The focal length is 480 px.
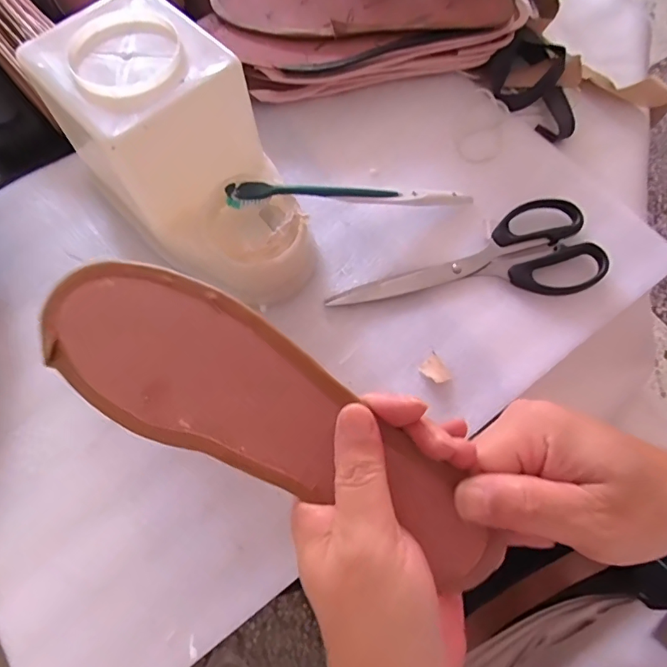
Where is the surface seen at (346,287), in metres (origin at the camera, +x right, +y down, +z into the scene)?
(0.010, -0.034, 0.351)

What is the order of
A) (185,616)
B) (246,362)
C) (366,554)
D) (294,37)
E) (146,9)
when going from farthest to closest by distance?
(294,37) → (146,9) → (185,616) → (246,362) → (366,554)

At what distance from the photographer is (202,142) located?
0.30 m

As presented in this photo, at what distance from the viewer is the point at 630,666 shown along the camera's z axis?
0.978ft

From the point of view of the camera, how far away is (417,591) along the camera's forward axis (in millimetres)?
195

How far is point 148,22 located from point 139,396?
23.1 centimetres

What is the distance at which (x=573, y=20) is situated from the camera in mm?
473

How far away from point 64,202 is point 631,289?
1.425 feet

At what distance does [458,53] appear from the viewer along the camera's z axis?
41.9cm

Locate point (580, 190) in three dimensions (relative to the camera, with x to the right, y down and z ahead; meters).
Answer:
(0.196, -0.114, 0.381)

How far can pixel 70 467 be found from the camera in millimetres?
306

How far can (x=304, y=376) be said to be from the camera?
23.0cm

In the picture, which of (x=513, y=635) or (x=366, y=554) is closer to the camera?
(x=366, y=554)

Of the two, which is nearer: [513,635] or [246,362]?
[246,362]

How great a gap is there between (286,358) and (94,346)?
3.74 inches

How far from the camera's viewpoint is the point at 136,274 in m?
0.24

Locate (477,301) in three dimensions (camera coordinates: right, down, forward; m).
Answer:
(0.103, -0.023, 0.343)

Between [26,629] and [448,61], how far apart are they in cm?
51.3

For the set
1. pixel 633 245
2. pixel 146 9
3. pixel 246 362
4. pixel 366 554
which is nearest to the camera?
pixel 366 554

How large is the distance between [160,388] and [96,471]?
114 mm

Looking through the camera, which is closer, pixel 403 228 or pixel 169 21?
pixel 169 21

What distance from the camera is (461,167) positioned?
0.39 m

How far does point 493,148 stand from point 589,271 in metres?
0.13
